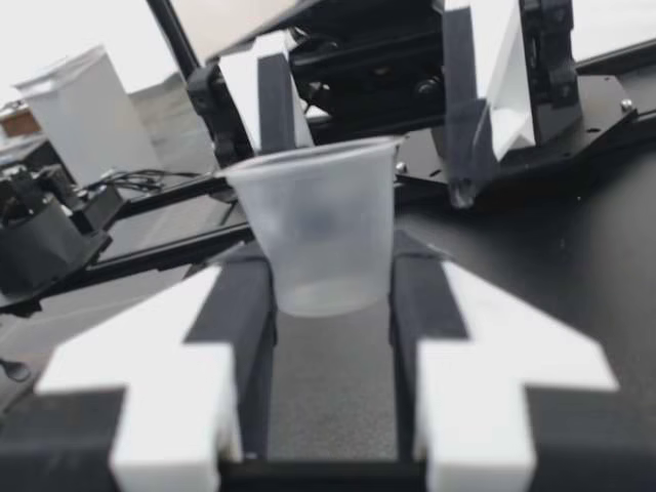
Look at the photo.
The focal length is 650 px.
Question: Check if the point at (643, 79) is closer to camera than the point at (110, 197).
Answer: yes

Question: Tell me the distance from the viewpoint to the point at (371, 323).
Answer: around 17.4 inches

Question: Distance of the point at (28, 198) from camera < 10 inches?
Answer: no

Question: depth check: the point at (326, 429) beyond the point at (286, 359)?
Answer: no

